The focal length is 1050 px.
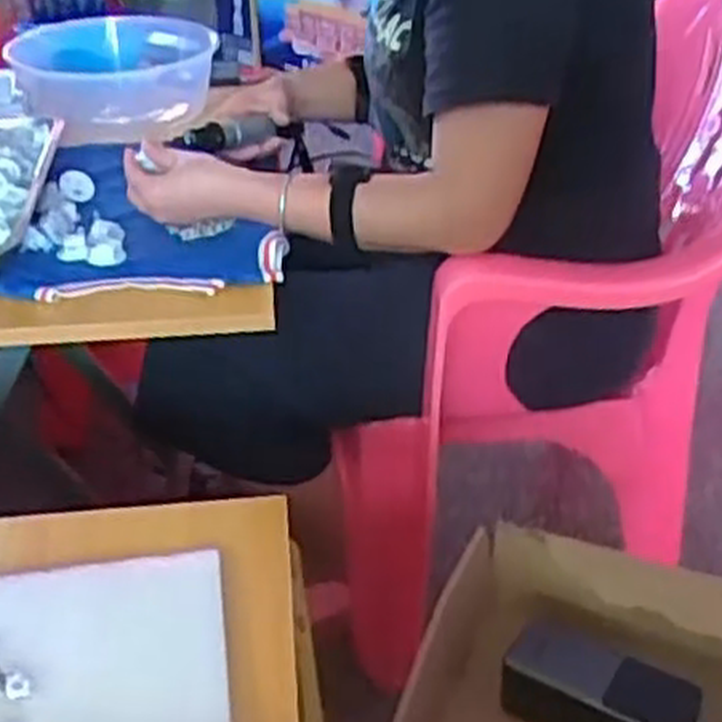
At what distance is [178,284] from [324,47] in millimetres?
1588

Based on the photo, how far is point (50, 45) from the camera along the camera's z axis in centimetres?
132.5

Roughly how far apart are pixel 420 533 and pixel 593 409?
23.0 centimetres

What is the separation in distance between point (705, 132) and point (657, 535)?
483 mm

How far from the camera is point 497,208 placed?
0.97 m

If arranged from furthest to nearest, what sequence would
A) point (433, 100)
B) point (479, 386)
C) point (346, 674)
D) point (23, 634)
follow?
point (346, 674)
point (479, 386)
point (433, 100)
point (23, 634)

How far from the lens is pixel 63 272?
0.94 m

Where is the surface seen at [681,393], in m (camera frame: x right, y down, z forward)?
(0.357, 0.036, 1.159)

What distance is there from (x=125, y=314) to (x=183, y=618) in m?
0.37

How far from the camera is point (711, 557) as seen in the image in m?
1.36

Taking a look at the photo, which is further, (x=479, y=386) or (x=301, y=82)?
(x=301, y=82)

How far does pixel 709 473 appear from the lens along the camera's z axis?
1.48 m

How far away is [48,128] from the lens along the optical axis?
1147 millimetres

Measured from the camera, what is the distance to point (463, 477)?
140.6 cm

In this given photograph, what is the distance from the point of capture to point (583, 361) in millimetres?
1068

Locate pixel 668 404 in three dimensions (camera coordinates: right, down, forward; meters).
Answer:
(0.345, 0.049, 1.166)

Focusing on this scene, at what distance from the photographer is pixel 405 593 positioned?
1135 millimetres

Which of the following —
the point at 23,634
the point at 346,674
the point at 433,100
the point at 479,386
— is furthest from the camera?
the point at 346,674

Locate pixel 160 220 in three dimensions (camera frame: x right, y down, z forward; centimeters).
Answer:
(-18.9, -13.3, 99.4)

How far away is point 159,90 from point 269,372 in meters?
0.38

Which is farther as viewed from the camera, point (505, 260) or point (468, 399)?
point (468, 399)

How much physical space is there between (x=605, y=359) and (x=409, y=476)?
237 millimetres

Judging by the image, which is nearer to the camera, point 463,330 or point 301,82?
point 463,330
